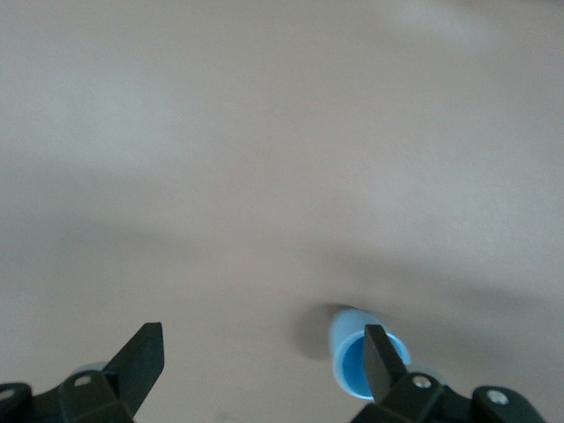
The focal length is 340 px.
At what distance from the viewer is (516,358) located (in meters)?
0.472

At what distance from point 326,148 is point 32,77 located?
1.274 feet

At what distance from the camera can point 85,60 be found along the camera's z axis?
43.3 centimetres

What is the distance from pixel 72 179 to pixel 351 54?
0.398 meters

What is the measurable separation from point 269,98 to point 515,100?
324mm

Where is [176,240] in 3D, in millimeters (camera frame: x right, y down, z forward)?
(-143, 33, 452)

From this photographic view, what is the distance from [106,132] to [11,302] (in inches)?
10.31

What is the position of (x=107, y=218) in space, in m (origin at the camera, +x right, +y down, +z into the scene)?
(-0.235, 0.005, 0.448)

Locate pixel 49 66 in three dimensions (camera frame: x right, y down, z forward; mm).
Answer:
(-300, -190, 433)

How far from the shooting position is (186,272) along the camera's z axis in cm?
45.6

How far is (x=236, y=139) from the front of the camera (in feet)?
1.457

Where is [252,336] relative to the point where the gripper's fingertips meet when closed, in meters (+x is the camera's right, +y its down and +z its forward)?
(-0.034, 0.102, 0.299)

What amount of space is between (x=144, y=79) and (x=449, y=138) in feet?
1.331

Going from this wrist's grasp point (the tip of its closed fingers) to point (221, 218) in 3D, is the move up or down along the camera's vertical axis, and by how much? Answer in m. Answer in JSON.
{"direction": "up", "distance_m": 0.059}

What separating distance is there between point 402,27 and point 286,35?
15.0 centimetres

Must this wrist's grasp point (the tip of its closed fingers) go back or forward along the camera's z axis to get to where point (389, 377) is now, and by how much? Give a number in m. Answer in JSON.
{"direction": "back", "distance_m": 0.051}

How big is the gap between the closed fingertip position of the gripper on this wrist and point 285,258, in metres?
0.293

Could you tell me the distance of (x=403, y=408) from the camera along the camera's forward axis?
0.094 metres

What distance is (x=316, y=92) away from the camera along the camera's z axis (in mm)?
441

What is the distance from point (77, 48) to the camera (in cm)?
43.2

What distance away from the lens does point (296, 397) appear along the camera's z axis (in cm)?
47.1

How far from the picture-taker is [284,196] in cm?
45.1
